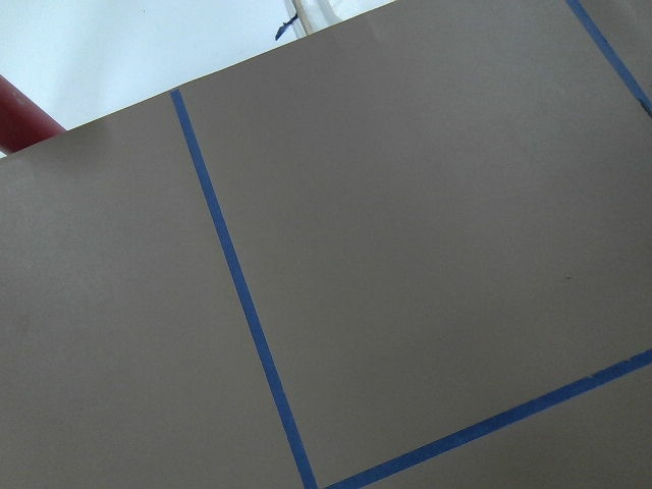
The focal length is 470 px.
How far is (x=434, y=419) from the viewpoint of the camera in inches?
14.93

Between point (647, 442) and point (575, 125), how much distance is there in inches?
10.75

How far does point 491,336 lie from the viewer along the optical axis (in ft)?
1.287

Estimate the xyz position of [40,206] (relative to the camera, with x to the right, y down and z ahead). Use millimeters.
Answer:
(-283, -40, 467)

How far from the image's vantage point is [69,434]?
0.403m

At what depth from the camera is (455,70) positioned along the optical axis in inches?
18.25

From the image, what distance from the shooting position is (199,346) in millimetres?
413

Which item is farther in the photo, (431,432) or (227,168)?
(227,168)

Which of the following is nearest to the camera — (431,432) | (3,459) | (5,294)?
(431,432)

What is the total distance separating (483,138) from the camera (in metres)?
0.442

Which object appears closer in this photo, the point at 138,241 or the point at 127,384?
the point at 127,384

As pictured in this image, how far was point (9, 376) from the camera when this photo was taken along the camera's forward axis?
42.2cm

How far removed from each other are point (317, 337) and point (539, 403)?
0.186m

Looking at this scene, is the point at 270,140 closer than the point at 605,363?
No

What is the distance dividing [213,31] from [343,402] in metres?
0.496

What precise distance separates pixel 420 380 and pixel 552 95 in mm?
293

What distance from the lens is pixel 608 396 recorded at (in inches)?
14.59

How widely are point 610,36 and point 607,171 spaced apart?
145 millimetres

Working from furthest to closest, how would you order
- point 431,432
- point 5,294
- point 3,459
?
point 5,294
point 3,459
point 431,432

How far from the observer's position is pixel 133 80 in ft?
2.013

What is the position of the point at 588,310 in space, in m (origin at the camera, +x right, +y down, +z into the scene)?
(0.217, 0.053, 0.390)

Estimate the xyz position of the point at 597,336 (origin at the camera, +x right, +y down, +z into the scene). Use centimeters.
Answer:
(22.1, 7.3, 38.4)

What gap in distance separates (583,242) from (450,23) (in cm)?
25.3
